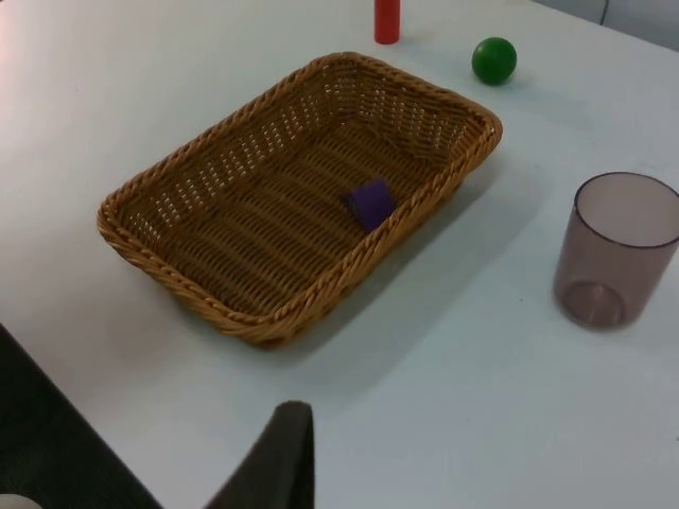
- Estimate how far from the lens the block near 371,202 is. Use millimetres.
- 518 mm
- Please compute the straight-line distance between the whole basket near 190,286 and the block near 371,202. Use millimetres.
- 167 mm
- Depth to pixel 102,483, please. Use millimetres.
- 1155 mm
- Judging from the image, how far is pixel 119,245 from pixel 102,483 (millimetres)?
- 843 mm
- Please estimate how far pixel 35,458 lies from pixel 72,127. Use millimetres.
- 781 mm
- If you stretched a string from pixel 589,298 straight to pixel 674,334, how long would it be (millimetres)?
- 76 mm
- Tell me the distance between the camera and pixel 589,298. Use millimetres.
- 441 mm
